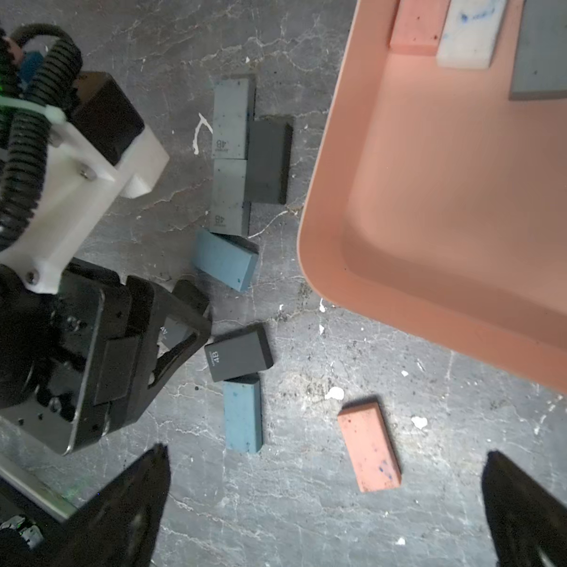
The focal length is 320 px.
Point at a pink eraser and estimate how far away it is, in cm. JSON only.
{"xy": [369, 444], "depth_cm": 18.6}
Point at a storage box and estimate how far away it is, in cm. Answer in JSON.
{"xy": [456, 246], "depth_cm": 17.0}
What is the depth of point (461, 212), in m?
0.168
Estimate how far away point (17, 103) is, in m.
0.110
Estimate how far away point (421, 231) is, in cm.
17.5
